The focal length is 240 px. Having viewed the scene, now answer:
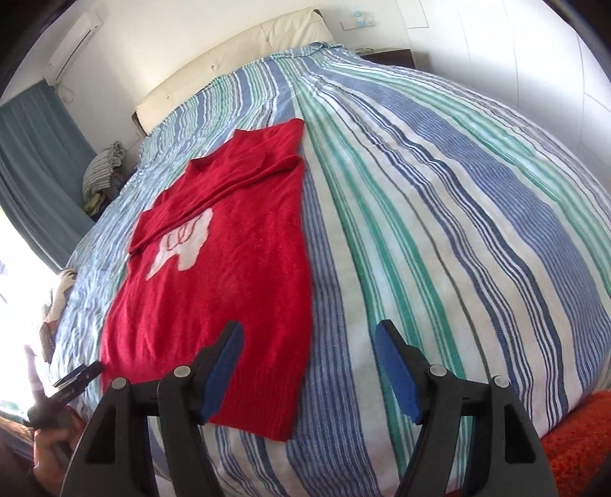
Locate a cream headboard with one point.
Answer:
(237, 61)

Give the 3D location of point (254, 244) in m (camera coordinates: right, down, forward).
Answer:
(-0.047, -0.017, 0.213)

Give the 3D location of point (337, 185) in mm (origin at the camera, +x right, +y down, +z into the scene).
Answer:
(34, -81, 236)

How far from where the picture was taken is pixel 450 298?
0.412 ft

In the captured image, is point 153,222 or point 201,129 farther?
point 201,129

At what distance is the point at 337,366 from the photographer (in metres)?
0.135

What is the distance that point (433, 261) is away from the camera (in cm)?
14.5

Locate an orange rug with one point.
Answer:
(577, 440)

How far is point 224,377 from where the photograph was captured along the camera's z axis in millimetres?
83

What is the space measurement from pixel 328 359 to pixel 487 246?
13.5 centimetres

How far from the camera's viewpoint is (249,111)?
0.810 m

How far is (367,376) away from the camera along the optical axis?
0.124 meters

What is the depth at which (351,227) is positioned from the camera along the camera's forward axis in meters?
0.193

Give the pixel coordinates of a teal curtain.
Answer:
[34,161]

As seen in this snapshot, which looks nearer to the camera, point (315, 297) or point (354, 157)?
point (315, 297)

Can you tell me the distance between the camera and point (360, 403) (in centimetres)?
11.7

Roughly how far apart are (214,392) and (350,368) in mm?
86

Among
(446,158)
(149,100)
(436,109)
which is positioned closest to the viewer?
(446,158)

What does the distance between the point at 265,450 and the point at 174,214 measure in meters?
0.359

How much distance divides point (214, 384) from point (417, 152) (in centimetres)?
26.3

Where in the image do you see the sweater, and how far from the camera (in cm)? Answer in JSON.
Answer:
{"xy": [229, 268], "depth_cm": 20.9}
